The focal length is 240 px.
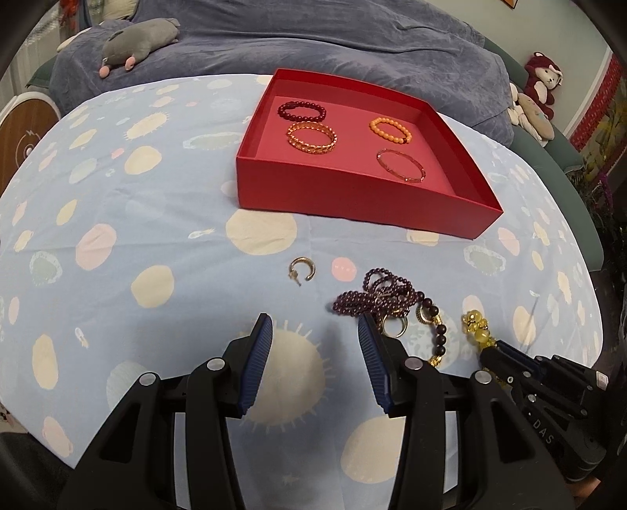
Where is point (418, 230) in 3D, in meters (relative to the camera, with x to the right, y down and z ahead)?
(0.098, -0.023, 0.210)

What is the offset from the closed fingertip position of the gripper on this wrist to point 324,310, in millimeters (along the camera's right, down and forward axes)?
(7, 2, 26)

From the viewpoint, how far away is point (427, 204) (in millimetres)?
178

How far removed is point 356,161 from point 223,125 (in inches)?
6.43

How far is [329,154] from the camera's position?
0.797 ft

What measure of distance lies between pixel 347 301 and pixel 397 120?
12.78 inches

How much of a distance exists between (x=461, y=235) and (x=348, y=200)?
0.131m

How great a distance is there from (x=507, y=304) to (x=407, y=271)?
0.435 ft

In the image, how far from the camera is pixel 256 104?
11.18 inches

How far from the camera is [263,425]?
11.2 centimetres

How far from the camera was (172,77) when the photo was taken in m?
0.567

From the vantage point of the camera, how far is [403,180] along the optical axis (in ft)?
0.800

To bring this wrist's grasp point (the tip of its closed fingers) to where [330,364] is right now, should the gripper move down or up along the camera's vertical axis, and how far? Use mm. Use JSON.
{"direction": "down", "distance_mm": 33}

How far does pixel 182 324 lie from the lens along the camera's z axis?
0.434ft

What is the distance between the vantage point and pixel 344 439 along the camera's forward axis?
11.4cm

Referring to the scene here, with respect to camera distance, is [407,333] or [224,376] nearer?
[224,376]

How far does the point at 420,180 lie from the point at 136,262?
29.0 centimetres

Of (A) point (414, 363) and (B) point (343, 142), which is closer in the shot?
(A) point (414, 363)

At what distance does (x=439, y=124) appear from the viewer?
275mm

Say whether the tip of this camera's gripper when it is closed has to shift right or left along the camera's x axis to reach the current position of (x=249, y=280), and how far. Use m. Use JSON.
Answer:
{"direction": "left", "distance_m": 0.043}

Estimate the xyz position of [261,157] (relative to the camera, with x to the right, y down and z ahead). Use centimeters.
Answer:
(-5.1, -9.6, 21.9)

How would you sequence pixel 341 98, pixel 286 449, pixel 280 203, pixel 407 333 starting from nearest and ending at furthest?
pixel 286 449
pixel 407 333
pixel 280 203
pixel 341 98

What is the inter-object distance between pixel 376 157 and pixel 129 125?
1.119ft

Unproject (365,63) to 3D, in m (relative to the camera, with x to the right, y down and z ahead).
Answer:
(0.197, -0.728, 0.690)

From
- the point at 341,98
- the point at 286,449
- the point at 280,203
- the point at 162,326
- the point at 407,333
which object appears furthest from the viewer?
the point at 341,98

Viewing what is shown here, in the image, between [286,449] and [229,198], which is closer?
[286,449]

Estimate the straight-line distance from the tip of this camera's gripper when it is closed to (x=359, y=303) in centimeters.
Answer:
3.9
